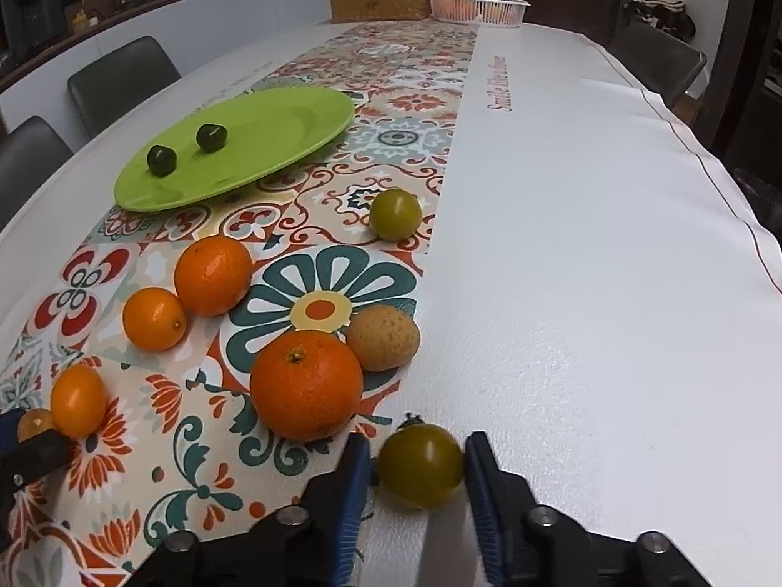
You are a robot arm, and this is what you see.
nearest pick (the green tomato at (419, 462), the green plate): The green tomato
the green tomato at (419, 462) width (real): 0.026 meters
